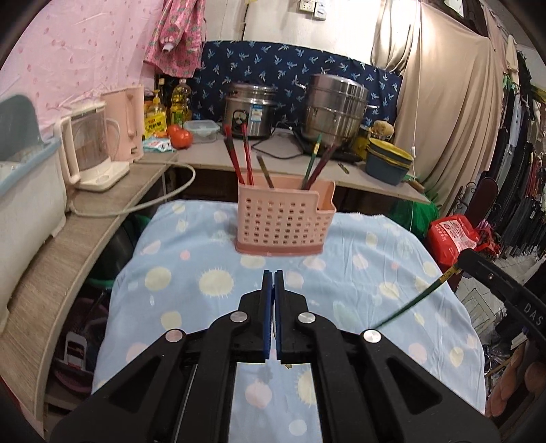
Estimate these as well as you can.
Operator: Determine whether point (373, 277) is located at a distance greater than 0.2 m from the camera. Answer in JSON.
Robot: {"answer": true}
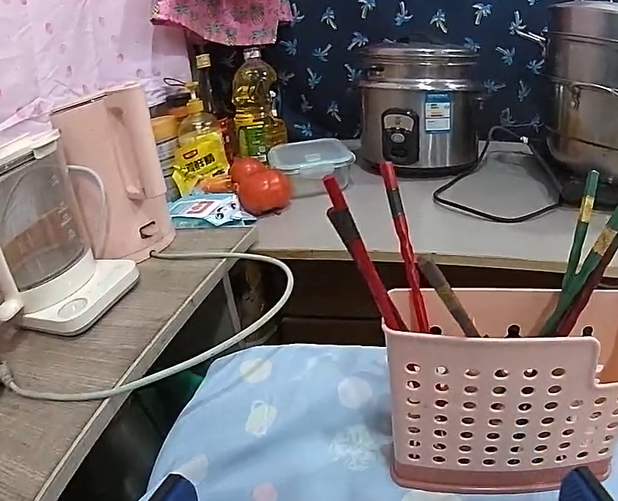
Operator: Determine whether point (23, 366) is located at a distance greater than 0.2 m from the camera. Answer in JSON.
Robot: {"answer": true}
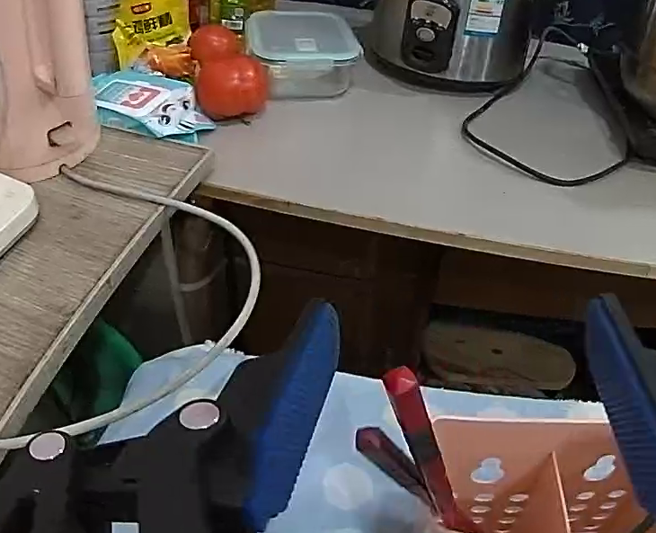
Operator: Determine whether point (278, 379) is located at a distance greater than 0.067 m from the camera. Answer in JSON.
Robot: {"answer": true}
